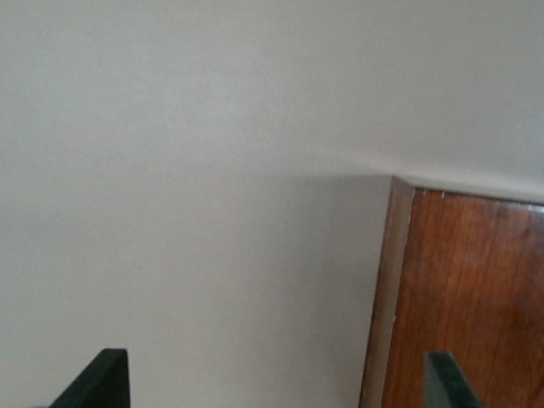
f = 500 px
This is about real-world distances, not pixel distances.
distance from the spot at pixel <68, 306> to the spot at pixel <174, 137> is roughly 273mm
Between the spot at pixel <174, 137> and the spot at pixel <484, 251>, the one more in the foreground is the spot at pixel <484, 251>.
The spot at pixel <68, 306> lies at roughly 703mm from the camera.
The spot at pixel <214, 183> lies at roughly 654mm from the camera.
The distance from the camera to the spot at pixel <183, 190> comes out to 661mm.
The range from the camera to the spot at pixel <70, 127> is 676mm.
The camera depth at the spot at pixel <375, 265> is 632mm.
